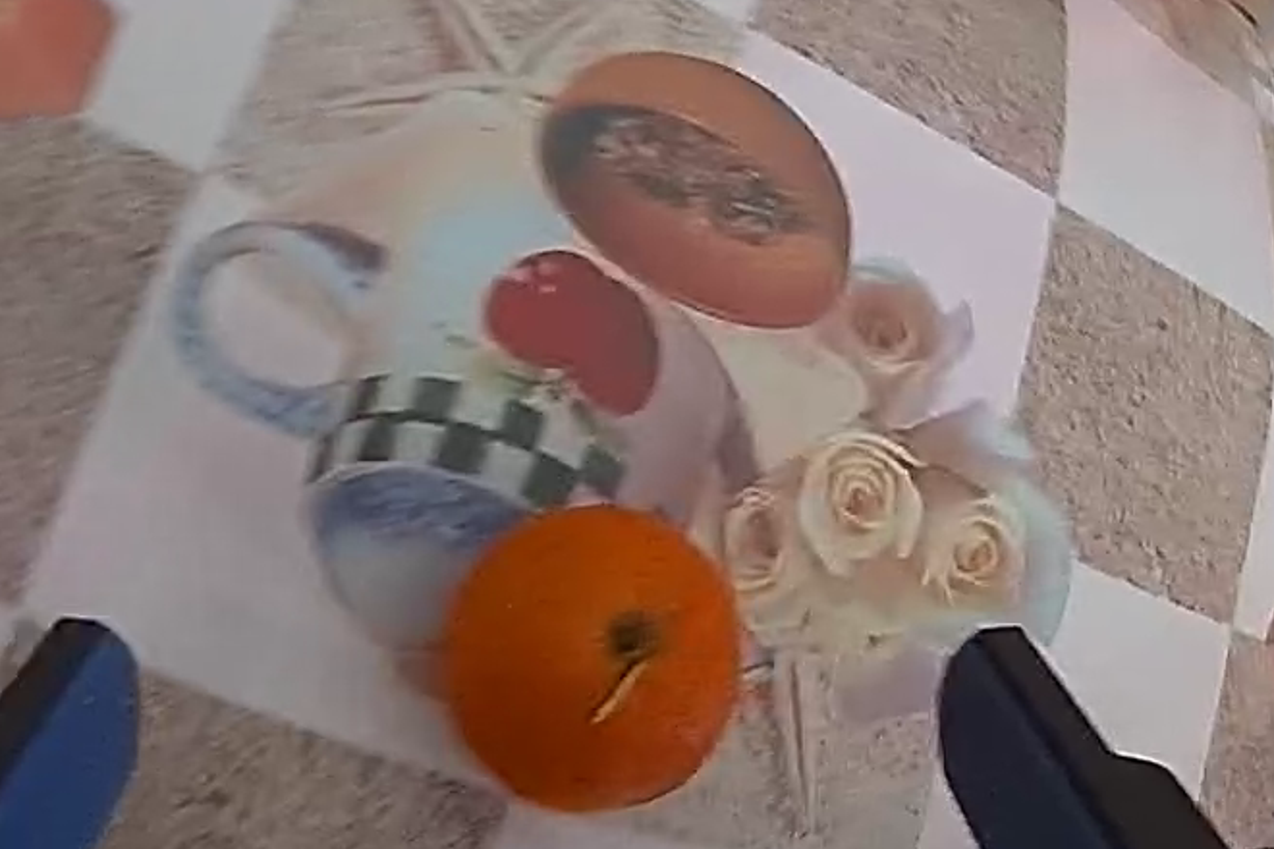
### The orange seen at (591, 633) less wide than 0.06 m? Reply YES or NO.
YES

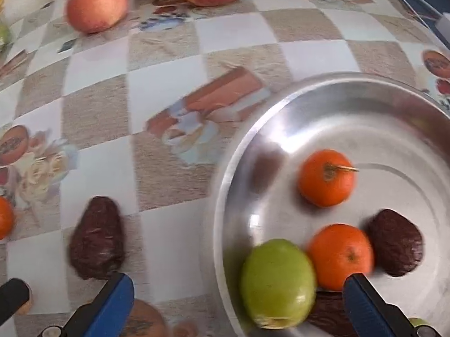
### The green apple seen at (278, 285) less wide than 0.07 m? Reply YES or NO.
YES

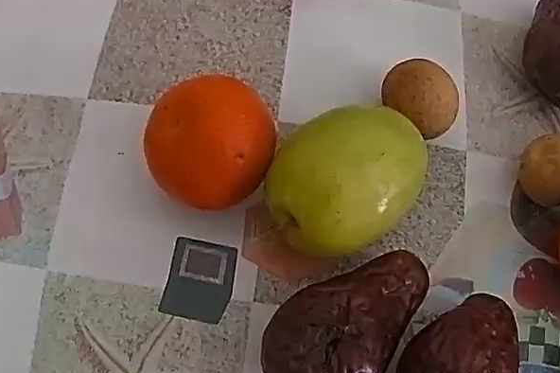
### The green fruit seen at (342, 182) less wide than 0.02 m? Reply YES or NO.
NO

